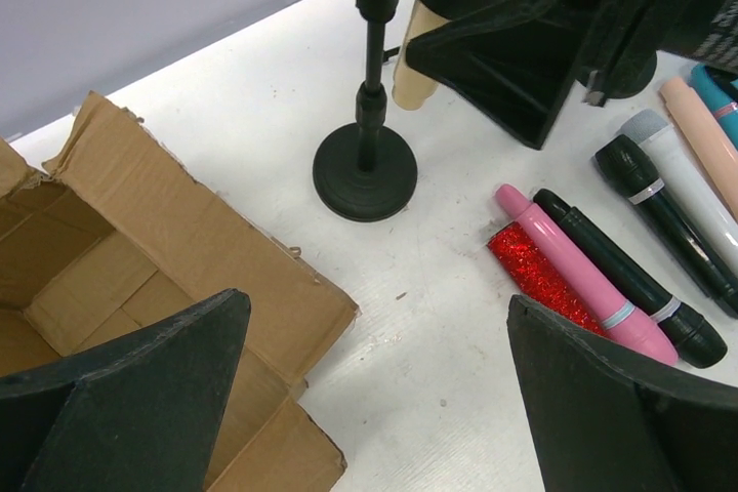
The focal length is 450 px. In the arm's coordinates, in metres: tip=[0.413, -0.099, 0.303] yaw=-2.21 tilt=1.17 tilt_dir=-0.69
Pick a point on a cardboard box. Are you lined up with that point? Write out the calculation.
Cardboard box: at (165, 256)
Spot straight below the gripper: (356, 352)
Error right in the picture ≈ -0.132 m
Error up in the picture ≈ 0.052 m
Picture right, in the arm's axes = (cos(yaw), sin(yaw)) = (cos(-2.21), sin(-2.21)) = (-0.597, -0.803)
Picture up, in the arm's axes = (-sin(yaw), cos(yaw)) = (0.803, -0.597)
Move = error right × picture right + error up × picture up = -0.132 × (-0.597, -0.803) + 0.052 × (0.803, -0.597) = (0.121, 0.075) m
Goal = tip + move = (0.413, -0.099) + (0.121, 0.075) = (0.534, -0.024) m
Distance to move = √(0.121² + 0.075²) = 0.142 m
Lined up (within 0.02 m)? 0.142 ≥ 0.02, so no
